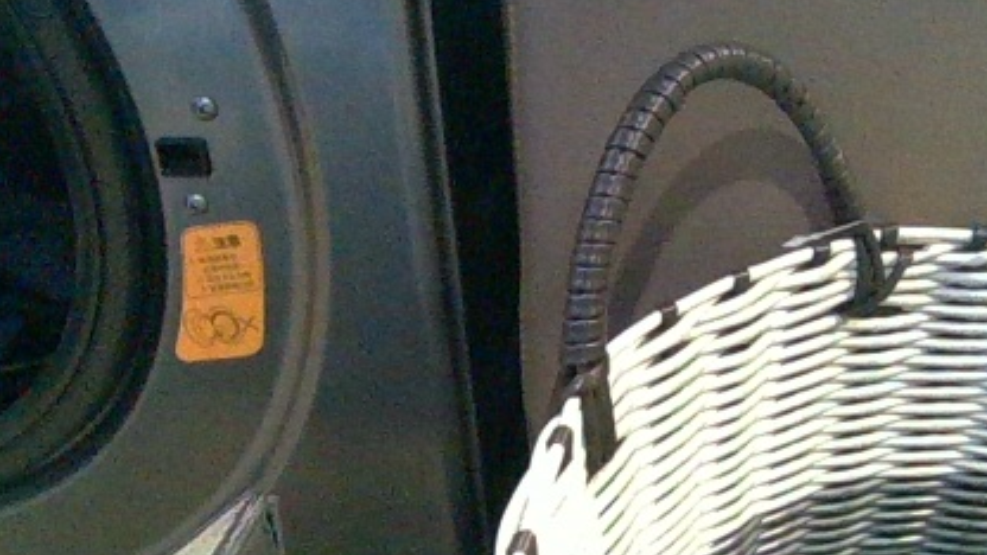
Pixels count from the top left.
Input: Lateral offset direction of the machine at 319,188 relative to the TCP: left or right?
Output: Left.
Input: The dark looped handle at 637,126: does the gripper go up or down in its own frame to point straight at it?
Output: Down.
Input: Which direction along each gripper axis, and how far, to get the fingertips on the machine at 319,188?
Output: Left 99 mm / down 68 mm / forward 238 mm.
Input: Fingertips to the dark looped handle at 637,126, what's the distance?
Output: ~176 mm.
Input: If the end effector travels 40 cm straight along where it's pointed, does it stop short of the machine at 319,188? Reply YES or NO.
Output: NO.
